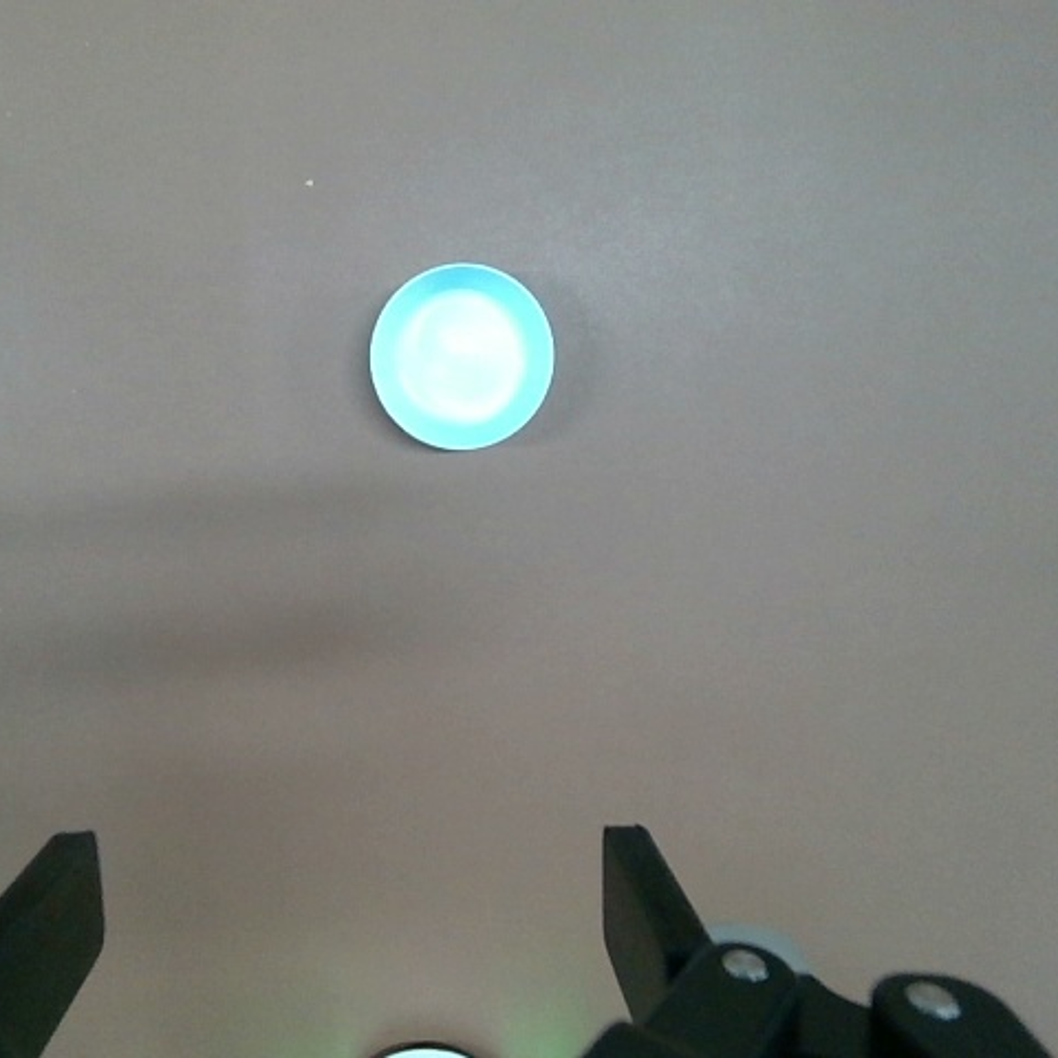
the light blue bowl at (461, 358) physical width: 0.12 m.
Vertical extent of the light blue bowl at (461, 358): 0.02 m.
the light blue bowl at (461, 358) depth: 0.59 m.
